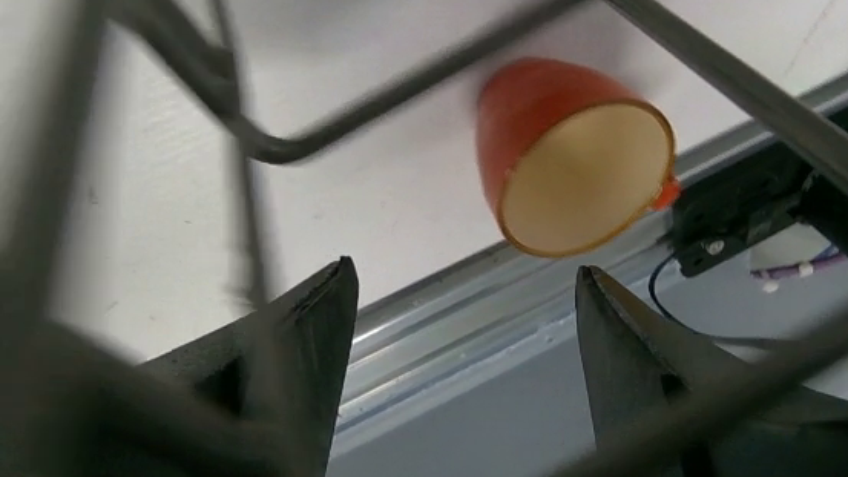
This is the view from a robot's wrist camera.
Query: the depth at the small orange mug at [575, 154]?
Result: It's about 0.18 m away.
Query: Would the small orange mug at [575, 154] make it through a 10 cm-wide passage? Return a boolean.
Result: True
